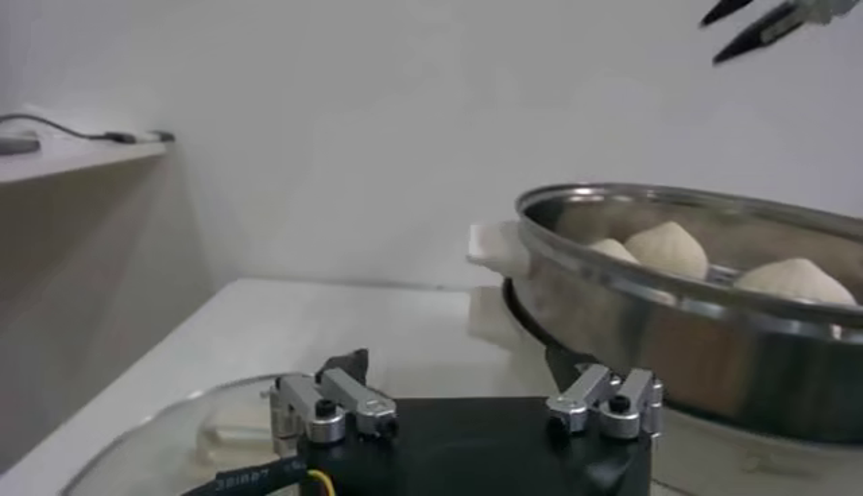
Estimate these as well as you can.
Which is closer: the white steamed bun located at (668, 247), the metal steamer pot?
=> Going with the metal steamer pot.
